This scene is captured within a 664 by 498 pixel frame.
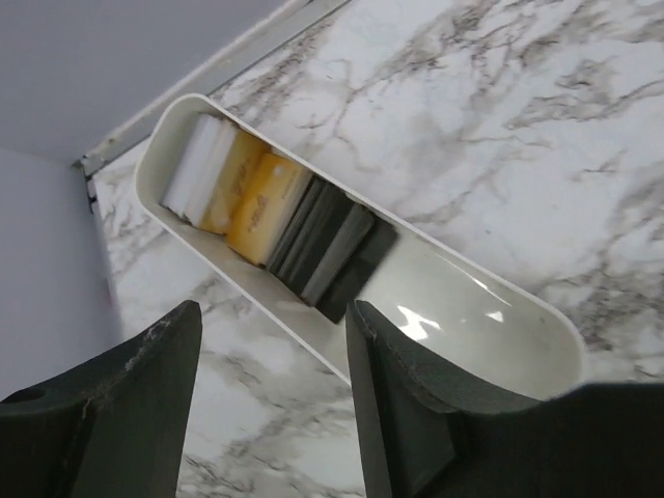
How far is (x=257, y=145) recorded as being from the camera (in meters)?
0.372

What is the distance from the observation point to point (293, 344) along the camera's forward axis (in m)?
0.373

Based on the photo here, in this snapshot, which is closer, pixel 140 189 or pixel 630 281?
pixel 630 281

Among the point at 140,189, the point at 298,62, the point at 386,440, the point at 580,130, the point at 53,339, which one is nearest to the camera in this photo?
the point at 386,440

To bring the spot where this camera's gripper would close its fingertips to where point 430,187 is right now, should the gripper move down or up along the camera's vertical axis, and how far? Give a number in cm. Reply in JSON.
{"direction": "up", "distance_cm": 6.7}

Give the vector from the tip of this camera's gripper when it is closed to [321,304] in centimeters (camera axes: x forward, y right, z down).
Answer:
(20.4, 1.0, 2.3)

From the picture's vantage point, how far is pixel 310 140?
0.388 m

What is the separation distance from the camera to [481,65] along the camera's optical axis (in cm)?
34.0

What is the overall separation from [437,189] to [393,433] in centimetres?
27.4

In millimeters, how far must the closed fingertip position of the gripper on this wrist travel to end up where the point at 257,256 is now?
221

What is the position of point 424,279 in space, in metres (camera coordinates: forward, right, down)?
(0.336, 0.067, 0.023)

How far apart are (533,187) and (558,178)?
0.051ft

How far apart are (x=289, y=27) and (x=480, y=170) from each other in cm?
22.0

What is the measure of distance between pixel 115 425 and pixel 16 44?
0.415m

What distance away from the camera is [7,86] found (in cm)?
39.2

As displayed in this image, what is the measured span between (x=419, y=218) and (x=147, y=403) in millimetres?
281

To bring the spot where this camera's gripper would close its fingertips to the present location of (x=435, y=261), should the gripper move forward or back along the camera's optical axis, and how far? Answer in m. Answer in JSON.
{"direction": "forward", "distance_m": 0.188}

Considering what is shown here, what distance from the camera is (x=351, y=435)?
0.346 meters

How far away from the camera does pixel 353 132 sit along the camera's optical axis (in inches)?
14.69

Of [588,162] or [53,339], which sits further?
[53,339]

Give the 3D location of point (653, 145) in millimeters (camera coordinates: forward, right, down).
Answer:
(294, 199, -64)

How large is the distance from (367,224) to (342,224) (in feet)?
0.062

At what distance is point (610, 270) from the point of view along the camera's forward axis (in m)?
0.295

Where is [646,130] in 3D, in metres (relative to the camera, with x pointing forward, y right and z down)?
(0.296, 0.197, -0.075)

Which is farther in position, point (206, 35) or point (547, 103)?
point (206, 35)

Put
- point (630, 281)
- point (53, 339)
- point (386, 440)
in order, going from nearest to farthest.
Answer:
point (386, 440)
point (630, 281)
point (53, 339)

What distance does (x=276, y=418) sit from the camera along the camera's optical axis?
1.219ft
